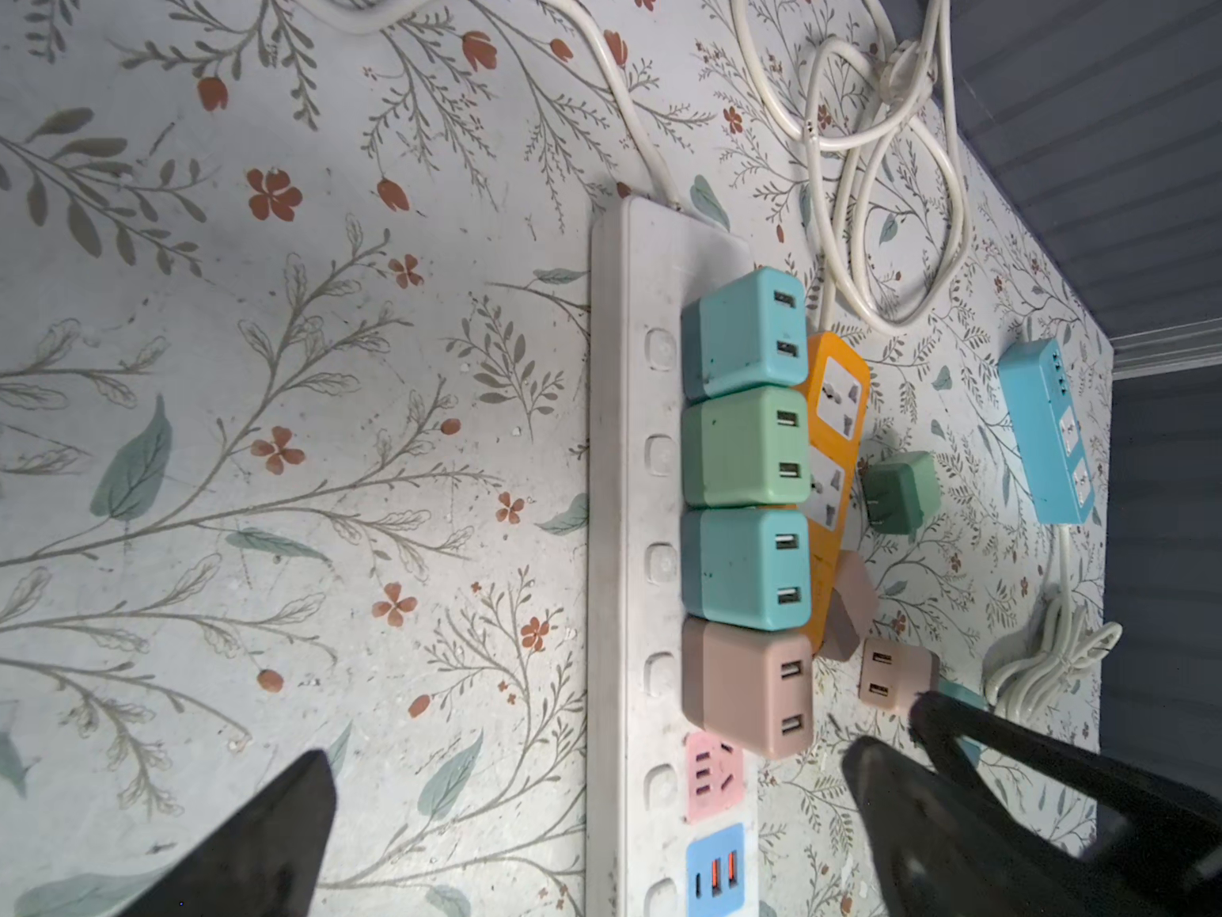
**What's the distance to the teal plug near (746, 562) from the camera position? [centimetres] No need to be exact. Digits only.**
19

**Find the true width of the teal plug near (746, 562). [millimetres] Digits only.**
48

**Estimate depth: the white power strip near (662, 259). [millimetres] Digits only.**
225

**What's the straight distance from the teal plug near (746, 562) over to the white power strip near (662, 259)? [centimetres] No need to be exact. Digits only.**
12

